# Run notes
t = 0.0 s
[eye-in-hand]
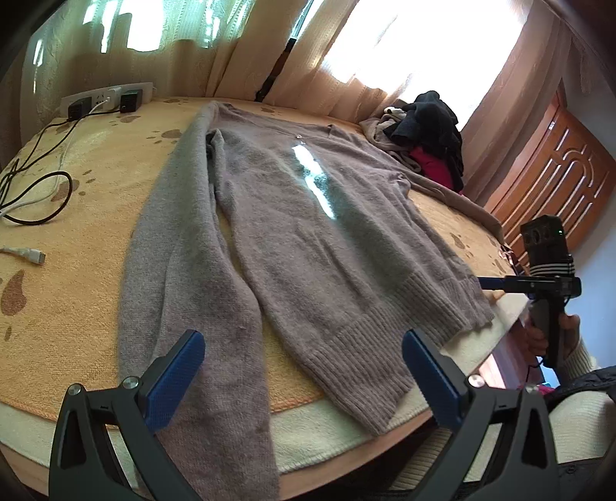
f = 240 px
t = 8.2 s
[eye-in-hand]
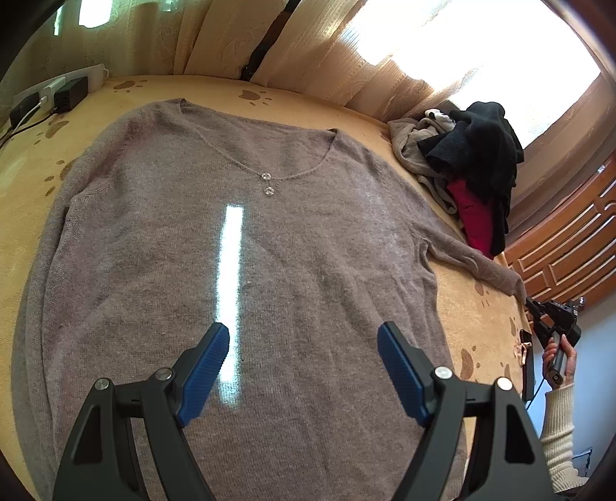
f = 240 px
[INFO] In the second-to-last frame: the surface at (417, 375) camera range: 8.6 cm
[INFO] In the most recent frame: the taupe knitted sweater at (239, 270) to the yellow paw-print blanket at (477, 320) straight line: 33.8 cm
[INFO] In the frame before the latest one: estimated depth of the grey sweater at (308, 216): 23.7 cm
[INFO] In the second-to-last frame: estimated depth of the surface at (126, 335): 10.5 cm
